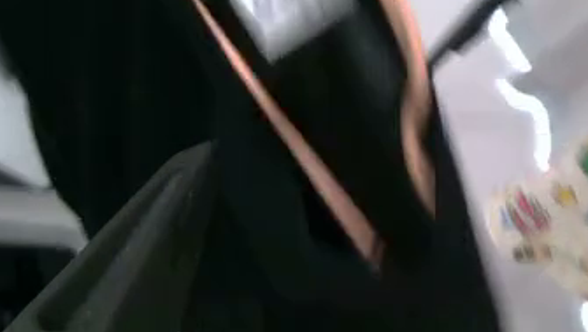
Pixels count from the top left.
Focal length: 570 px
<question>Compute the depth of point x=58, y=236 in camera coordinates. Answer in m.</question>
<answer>Close to 0.836 m.</answer>
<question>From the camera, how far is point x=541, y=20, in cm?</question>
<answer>Its depth is about 145.0 cm.</answer>
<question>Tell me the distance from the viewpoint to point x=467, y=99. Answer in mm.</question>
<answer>About 1396 mm.</answer>
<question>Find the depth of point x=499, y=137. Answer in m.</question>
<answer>Roughly 1.377 m from the viewpoint.</answer>
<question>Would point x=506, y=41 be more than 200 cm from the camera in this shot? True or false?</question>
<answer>false</answer>
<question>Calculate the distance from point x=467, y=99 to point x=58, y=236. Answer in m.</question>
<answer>About 0.981 m apart.</answer>
